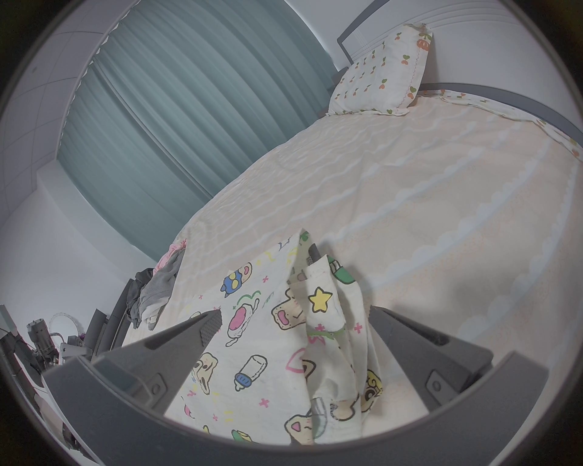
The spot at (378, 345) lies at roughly 9.8 cm from the camera.
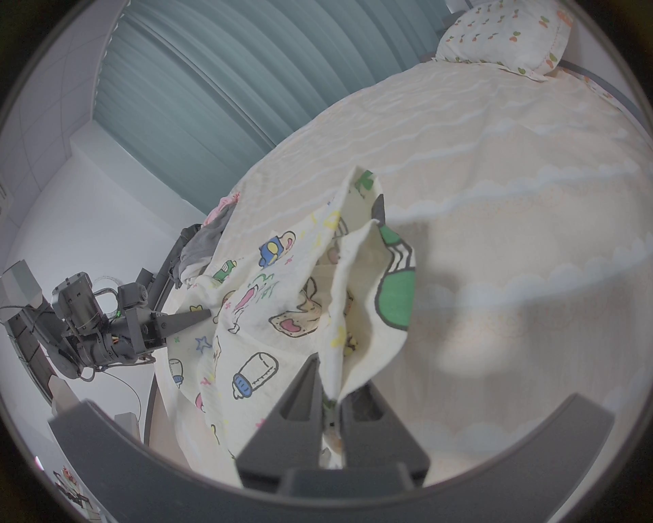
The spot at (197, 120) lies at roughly 112.1 cm from the camera.
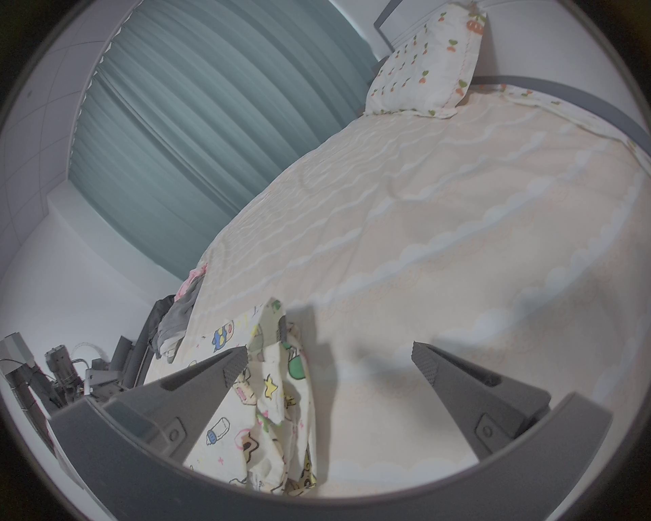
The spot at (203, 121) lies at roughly 97.6 cm from the camera.
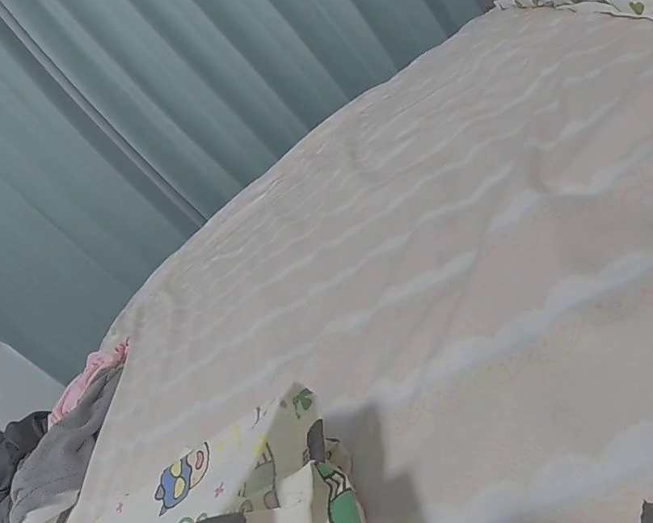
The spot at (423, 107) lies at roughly 61.4 cm from the camera.
